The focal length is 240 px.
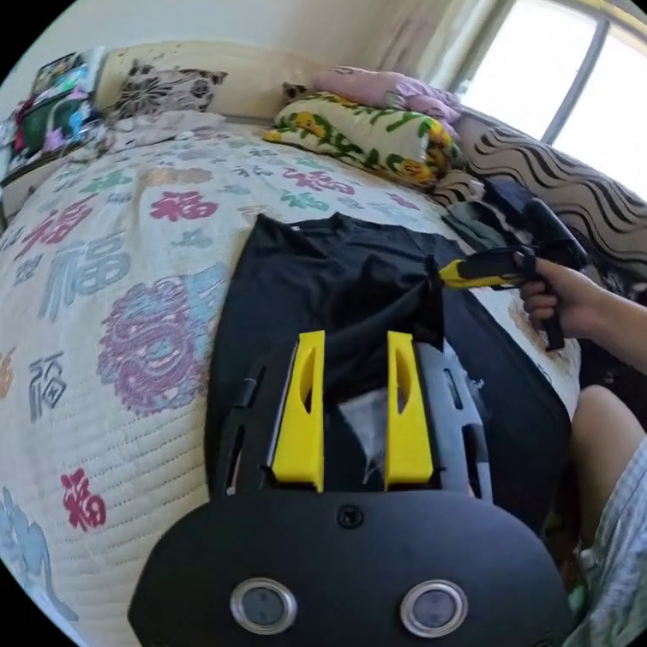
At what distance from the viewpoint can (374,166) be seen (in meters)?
1.158

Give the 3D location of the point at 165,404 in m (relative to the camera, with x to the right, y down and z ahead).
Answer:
(-0.162, 0.080, 0.210)

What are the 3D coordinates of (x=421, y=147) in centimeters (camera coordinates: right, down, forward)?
(45.0, -87.2, 93.9)

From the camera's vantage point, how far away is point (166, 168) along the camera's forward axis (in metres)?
0.597

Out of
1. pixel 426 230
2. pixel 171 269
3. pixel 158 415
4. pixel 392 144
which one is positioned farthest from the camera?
pixel 392 144

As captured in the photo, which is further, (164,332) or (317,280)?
(317,280)

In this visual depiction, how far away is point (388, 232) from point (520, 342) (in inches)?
16.49

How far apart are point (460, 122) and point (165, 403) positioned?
1.970 meters

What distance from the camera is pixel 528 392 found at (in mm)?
338

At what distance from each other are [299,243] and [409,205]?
2.326 ft

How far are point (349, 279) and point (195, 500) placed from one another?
362 millimetres

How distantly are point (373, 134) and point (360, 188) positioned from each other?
501 mm

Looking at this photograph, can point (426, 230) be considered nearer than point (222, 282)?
No

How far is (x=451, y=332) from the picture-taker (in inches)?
15.21

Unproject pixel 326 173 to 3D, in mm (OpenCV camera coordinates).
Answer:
(-1, -607, 877)

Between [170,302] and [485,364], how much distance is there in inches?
19.78

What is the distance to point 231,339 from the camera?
27.6 cm

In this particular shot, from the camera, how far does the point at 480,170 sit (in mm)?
985

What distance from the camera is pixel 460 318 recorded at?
1.382ft

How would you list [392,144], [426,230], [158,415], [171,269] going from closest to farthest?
[158,415]
[171,269]
[426,230]
[392,144]

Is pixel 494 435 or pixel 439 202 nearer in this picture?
pixel 494 435

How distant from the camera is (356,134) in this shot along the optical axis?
106.8cm

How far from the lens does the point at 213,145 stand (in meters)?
0.894
